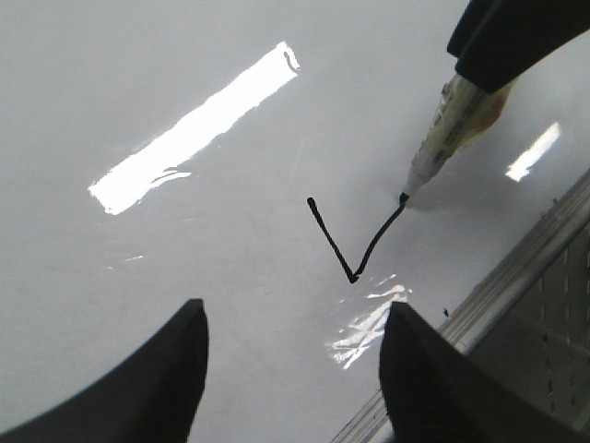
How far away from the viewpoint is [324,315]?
237 millimetres

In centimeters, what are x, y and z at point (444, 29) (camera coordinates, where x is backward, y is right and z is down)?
(-31.1, 10.1, -11.7)

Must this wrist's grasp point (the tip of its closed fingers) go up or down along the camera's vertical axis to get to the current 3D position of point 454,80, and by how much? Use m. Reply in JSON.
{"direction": "up", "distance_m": 0.089}

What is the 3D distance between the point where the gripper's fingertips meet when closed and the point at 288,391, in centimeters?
12.1

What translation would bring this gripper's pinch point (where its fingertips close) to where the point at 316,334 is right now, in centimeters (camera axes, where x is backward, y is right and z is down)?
(-11.7, 1.1, 3.4)

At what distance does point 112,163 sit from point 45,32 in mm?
91

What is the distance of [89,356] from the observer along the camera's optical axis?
0.215 meters

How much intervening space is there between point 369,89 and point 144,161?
14.3cm

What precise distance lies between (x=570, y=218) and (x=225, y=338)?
0.211m

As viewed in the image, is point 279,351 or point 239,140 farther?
point 239,140

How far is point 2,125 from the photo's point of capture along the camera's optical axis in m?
0.243

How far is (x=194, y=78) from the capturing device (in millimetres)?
270

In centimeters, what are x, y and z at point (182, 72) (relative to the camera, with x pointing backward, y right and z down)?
(-27.0, -6.7, -7.7)

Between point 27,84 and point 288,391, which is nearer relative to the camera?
point 288,391

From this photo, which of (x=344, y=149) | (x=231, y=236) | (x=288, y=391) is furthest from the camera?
(x=344, y=149)

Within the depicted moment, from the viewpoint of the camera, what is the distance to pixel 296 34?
0.954ft

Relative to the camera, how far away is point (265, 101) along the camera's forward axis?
27.2 cm

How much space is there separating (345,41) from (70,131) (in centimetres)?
17.4

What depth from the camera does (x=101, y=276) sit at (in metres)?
0.227

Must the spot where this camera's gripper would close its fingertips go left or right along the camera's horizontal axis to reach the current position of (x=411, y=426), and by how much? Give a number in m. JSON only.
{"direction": "right", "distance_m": 0.023}

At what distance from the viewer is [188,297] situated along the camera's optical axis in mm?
229

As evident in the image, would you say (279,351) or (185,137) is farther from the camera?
(185,137)

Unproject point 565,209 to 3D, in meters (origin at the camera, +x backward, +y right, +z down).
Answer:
(-0.275, 0.162, 0.004)

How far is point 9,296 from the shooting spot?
21.8 centimetres

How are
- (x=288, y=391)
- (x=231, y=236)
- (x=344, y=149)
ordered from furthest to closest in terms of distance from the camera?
1. (x=344, y=149)
2. (x=231, y=236)
3. (x=288, y=391)

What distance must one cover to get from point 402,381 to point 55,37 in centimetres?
26.7

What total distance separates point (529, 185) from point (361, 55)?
13.2cm
